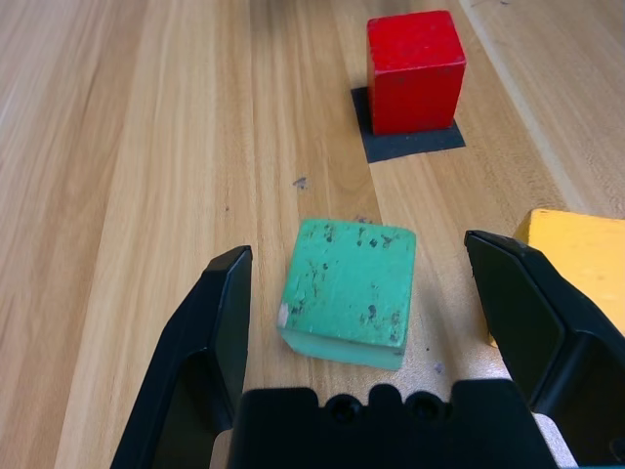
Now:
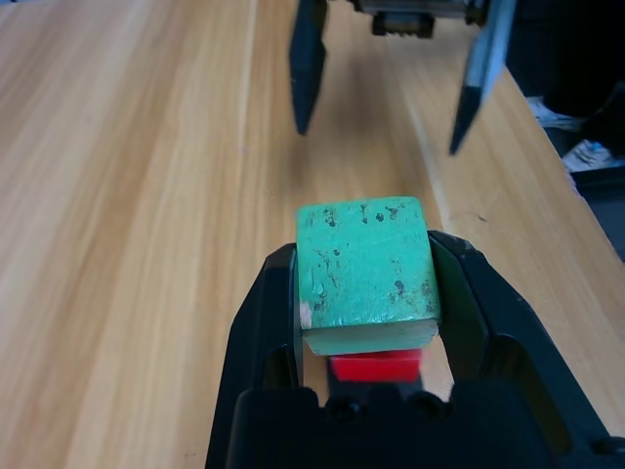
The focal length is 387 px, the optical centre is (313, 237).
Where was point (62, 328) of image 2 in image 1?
[79, 133]
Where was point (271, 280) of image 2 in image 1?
on the gripper
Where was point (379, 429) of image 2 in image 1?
on the gripper
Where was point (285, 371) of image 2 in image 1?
on the gripper
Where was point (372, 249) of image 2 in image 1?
moved
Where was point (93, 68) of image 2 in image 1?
out of view
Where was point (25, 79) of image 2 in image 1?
out of view
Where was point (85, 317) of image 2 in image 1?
[101, 122]
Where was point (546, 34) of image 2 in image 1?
out of view
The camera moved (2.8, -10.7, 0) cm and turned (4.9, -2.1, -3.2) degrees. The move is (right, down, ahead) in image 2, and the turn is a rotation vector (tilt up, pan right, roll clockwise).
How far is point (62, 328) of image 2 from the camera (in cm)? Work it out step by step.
Match in image 1: (79, 133)
Lens distortion: small
Corrected for the turn = (79, 133) rotated by (-4.9, 2.1, 3.2) degrees = (107, 158)
Disparity in y = 158 - 328 = -170 px
Pixels from centre = 158 - 237 = -79 px
Depth = (focal length * move down - pixels from centre * move ahead) / disparity = (387 * (-10.7) - (-79) * 0) / (-170) = (-4140.9 - 0) / (-170) = -4140.9 / (-170) = 24.4 cm
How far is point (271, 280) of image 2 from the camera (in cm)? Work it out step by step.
Match in image 1: it moves with the camera, so can't triangulate
Depth: about 10.4 cm
